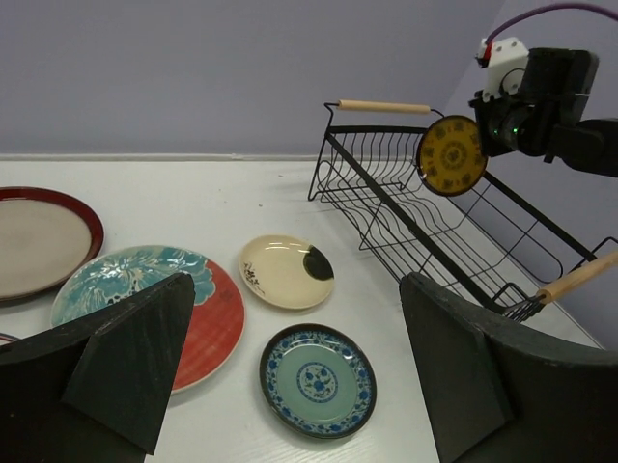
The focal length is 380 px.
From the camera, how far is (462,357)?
93 millimetres

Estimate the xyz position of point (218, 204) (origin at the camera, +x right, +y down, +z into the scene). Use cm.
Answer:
(-16.3, -5.6, 66.2)

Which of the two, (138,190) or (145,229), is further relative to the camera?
(138,190)

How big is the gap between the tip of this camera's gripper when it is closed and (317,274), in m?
0.457

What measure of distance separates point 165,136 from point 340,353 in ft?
1.679

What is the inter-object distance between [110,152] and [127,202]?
150 millimetres

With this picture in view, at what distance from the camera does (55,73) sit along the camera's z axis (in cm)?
56.4

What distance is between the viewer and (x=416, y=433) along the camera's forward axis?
0.460 meters

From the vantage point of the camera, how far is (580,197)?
2.440ft

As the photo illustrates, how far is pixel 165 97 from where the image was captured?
66.2 cm

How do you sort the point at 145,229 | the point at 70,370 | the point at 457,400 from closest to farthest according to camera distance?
1. the point at 70,370
2. the point at 457,400
3. the point at 145,229

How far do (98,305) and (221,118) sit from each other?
434 mm

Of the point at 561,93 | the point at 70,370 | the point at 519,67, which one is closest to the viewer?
the point at 70,370

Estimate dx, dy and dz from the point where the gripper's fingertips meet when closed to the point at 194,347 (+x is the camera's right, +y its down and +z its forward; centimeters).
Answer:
(-13.2, 11.4, 29.3)

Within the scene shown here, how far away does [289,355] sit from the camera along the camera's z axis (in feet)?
1.590

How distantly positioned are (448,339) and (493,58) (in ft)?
1.732

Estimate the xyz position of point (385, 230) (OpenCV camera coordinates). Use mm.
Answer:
(149, -14, 763)

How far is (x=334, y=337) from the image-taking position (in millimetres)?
517

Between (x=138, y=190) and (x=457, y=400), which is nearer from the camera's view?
(x=457, y=400)

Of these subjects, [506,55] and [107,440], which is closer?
[107,440]

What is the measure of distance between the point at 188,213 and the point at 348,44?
0.455 meters

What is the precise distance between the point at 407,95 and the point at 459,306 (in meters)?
0.900

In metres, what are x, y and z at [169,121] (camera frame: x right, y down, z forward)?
(-0.263, -0.214, 0.694)

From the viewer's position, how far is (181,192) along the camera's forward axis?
0.655 meters

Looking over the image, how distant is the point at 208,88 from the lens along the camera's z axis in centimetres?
68.2

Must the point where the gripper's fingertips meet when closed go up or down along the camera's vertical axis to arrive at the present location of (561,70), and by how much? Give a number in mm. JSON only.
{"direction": "up", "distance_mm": 205}

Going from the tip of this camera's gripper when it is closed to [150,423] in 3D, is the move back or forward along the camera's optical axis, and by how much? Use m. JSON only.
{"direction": "back", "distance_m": 0.039}
